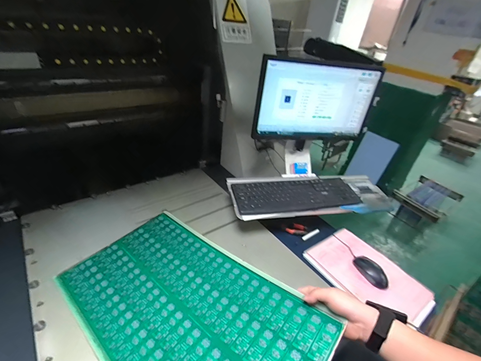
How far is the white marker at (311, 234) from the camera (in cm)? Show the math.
Edge pixels: (302, 239), (318, 229)
Physical size across the line of sight ≈ 6.8 cm
Size in pixels = √((318 - 302)² + (239 - 229)²) = 19 px
Focal length ≈ 250 px
Depth = focal length × physical size / size in pixels = 250 × 6.8 / 19 = 89.5 cm
